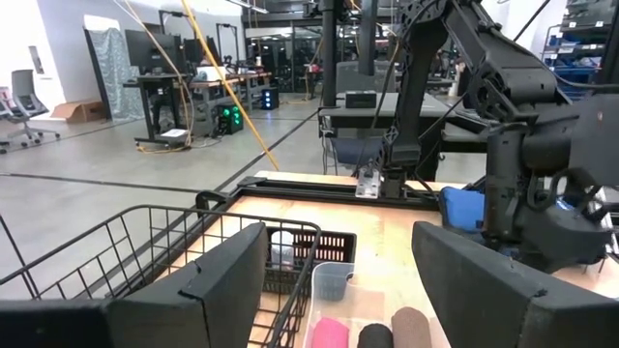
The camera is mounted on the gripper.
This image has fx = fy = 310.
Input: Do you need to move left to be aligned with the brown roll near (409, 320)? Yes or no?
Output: No.
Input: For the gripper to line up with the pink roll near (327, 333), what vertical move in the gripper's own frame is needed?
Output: Down by 20.8 centimetres.
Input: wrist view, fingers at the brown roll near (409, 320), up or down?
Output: Down.
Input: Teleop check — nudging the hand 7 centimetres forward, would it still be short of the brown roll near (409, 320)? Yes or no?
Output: Yes.
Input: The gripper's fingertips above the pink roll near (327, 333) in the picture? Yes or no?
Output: Yes.
